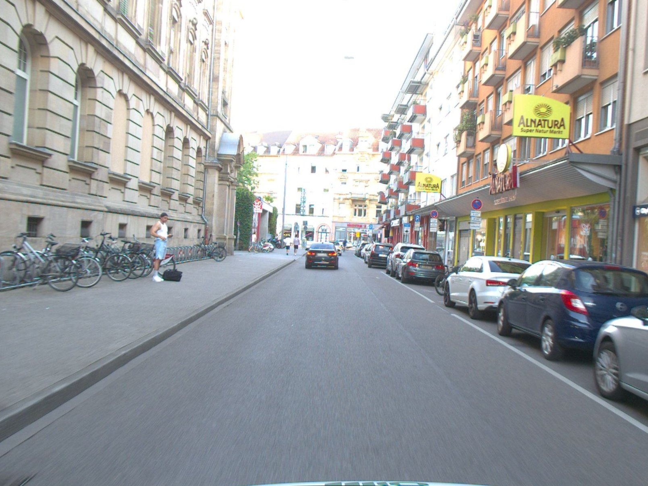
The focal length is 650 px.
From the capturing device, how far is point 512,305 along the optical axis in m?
11.7

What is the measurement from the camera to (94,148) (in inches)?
796

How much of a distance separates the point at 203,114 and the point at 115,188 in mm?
14619

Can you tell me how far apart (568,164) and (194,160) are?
21.5m

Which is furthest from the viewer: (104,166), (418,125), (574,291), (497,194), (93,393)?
(418,125)

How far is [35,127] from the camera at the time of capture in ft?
55.1

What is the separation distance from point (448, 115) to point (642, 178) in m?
31.5

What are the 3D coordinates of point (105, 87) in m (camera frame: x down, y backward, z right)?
(-4.67, -20.82, -6.89)

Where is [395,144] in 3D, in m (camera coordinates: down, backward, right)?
(-11.18, -77.46, 8.54)

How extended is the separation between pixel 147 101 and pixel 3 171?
1127cm

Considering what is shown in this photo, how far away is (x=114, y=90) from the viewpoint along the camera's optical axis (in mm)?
21608

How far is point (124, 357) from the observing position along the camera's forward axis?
7.77 meters

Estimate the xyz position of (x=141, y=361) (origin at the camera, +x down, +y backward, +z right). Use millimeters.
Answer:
(1372, -8000, -2203)

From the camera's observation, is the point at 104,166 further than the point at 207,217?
No

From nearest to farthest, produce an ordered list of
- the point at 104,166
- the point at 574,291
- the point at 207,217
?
1. the point at 574,291
2. the point at 104,166
3. the point at 207,217

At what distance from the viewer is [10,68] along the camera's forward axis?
14687mm

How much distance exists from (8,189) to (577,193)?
16.2 meters

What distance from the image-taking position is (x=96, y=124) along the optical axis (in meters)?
20.3

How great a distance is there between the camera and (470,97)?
3722 centimetres

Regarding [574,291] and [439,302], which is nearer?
[574,291]

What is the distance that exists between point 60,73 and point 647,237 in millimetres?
16127

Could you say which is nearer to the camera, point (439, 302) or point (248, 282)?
point (439, 302)

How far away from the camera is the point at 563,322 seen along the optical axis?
30.9 feet
